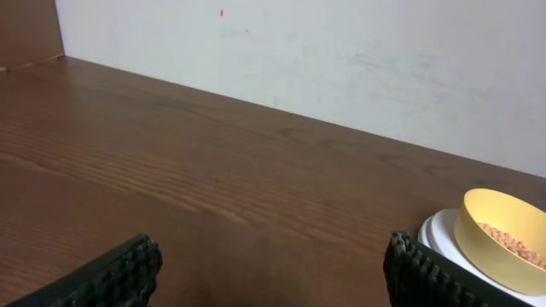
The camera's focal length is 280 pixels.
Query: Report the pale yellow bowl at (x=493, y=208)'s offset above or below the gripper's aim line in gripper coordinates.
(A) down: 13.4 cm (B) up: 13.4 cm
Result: A
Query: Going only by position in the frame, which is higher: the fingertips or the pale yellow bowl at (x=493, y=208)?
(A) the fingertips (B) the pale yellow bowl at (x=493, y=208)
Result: B
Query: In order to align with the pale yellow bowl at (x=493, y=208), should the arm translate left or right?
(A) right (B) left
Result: A
